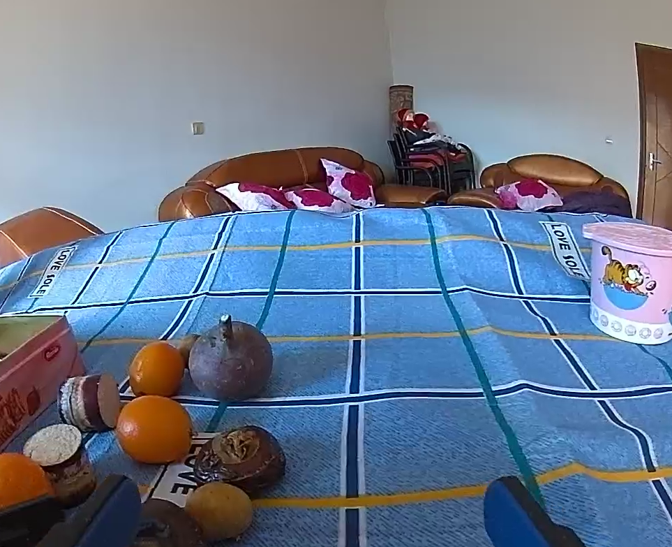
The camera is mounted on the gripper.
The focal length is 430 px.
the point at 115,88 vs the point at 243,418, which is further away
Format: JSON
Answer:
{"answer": "point at 115,88"}
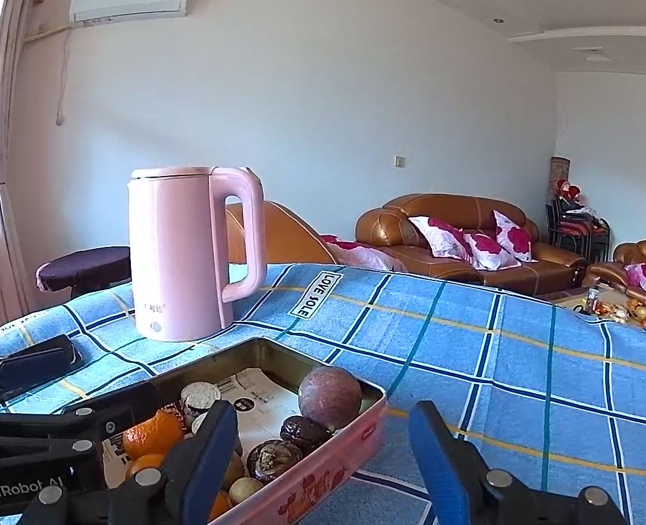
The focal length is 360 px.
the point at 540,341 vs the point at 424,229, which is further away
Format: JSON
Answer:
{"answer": "point at 424,229"}
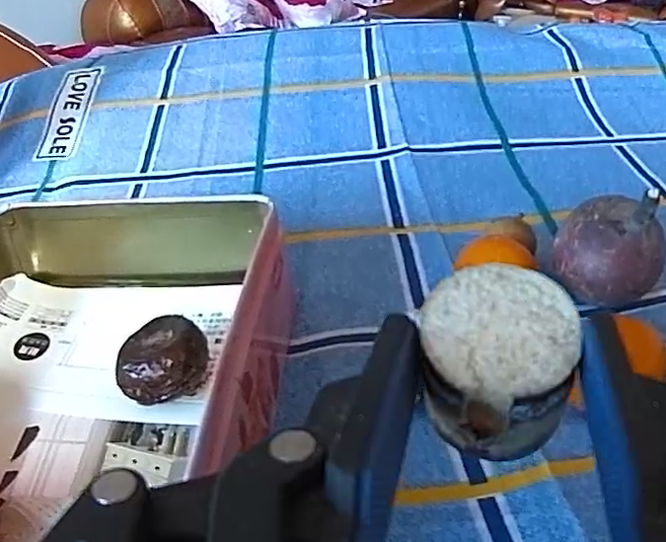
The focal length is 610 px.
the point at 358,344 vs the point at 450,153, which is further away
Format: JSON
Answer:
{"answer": "point at 450,153"}
